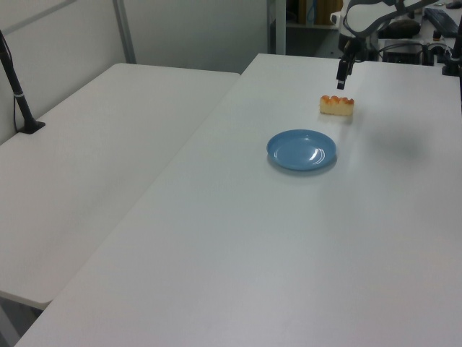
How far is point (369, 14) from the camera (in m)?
1.077
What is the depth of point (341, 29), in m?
1.261
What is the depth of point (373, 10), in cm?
106.9
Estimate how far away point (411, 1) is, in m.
1.003
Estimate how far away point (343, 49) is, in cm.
129.8
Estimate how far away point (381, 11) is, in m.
1.059
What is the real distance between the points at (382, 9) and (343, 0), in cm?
18.6
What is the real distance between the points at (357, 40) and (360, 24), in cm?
17.1
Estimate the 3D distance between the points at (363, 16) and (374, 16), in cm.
2.7
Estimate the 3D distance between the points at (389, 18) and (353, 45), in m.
0.221
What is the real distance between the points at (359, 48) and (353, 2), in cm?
20.4
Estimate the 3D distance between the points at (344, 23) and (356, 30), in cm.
13.3
